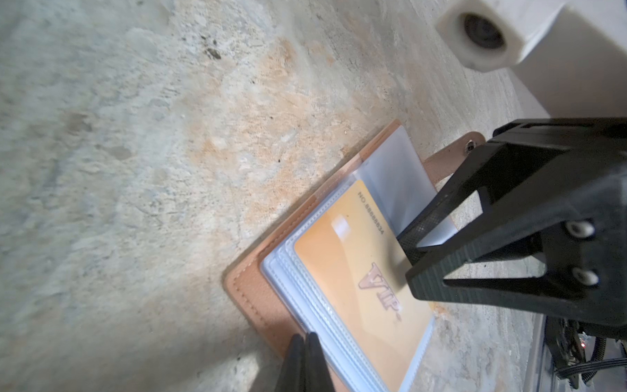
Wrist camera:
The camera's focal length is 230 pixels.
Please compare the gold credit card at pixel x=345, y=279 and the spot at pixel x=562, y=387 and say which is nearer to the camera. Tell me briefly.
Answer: Pretty sure it's the gold credit card at pixel x=345, y=279.
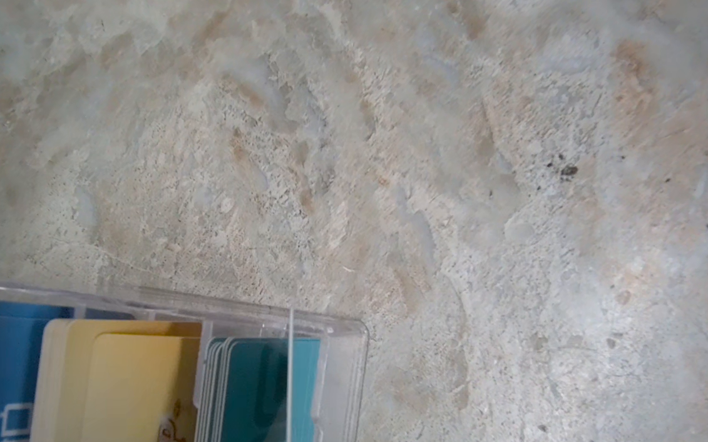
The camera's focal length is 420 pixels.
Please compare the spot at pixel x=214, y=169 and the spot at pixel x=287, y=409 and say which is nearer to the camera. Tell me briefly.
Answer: Pretty sure it's the spot at pixel x=287, y=409.
